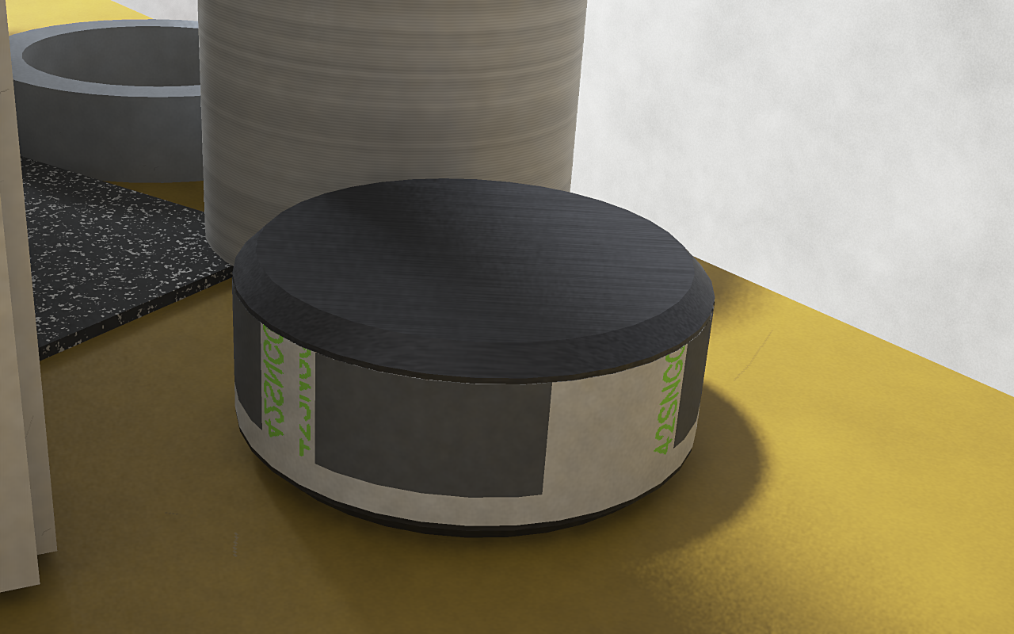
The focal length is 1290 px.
The point at <969, 475> vs the can seen at <469, 354>: is the first one nearer the camera? True or false?
false

Estimate the distance between the camera and the point at <516, 415>. Reply in plain English.
From where the picture was taken, the point at <516, 415> is about 19.5 cm away.

What depth would a depth sensor at the camera report for the point at <13, 62>? Reply in plain English.
The point at <13, 62> lies at roughly 36.7 cm from the camera.

How far is the point at <974, 165> from me, looking through this camera? Reply in plain English.
The scene depth at the point at <974, 165> is 57.7 cm.

distance camera the point at <577, 464>
Reply in plain English.
The point at <577, 464> lies at roughly 20.2 cm from the camera.

